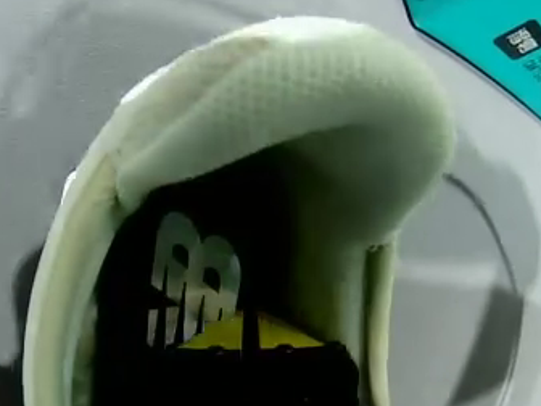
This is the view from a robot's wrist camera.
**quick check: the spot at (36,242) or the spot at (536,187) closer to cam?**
The spot at (36,242)

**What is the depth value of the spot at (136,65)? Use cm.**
Roughly 14.4 centimeters

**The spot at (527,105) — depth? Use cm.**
Roughly 36.9 centimeters

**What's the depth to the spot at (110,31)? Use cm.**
Roughly 14.0 centimeters

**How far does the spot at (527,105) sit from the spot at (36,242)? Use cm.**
Roughly 54.7 centimeters

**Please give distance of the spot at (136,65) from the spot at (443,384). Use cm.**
Roughly 28.8 centimeters

